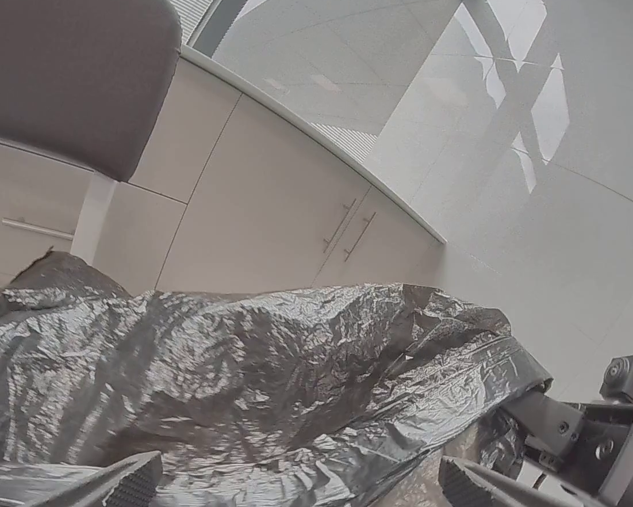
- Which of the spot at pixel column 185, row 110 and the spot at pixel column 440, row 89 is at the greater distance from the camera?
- the spot at pixel column 440, row 89
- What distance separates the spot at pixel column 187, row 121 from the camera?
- 46.5cm
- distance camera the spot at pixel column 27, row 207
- 36.2cm
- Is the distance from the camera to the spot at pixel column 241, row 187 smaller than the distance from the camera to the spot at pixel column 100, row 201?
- no
